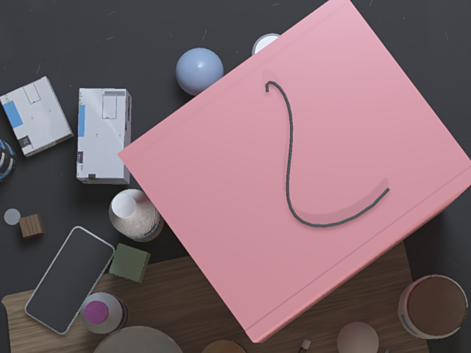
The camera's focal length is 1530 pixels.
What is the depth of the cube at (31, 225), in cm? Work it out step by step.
Real span ≈ 3.0 cm
Edge pixels: (21, 229), (42, 223)
Span in the image = sqrt((42 - 21)^2 + (229 - 223)^2) = 22 px
Distance from the camera = focal length * real span / span in the image = 1530 * 3.0 / 22 = 208.6 cm
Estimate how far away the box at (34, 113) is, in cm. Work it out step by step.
Real span ≈ 9.2 cm
Edge pixels: (23, 87), (49, 146)
Span in the image = sqrt((49 - 23)^2 + (146 - 87)^2) = 64 px
Distance from the camera = focal length * real span / span in the image = 1530 * 9.2 / 64 = 219.9 cm
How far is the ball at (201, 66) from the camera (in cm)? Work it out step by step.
Real span ≈ 6.4 cm
Edge pixels: (179, 83), (216, 55)
Span in the image = sqrt((216 - 179)^2 + (83 - 55)^2) = 46 px
Distance from the camera = focal length * real span / span in the image = 1530 * 6.4 / 46 = 212.9 cm
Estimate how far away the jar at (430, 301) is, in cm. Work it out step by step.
Real span ≈ 8.0 cm
Edge pixels: (424, 276), (440, 337)
Span in the image = sqrt((440 - 424)^2 + (337 - 276)^2) = 63 px
Distance from the camera = focal length * real span / span in the image = 1530 * 8.0 / 63 = 194.3 cm
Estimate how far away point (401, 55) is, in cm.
214.9
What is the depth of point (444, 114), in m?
2.138
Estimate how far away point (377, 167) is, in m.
1.707
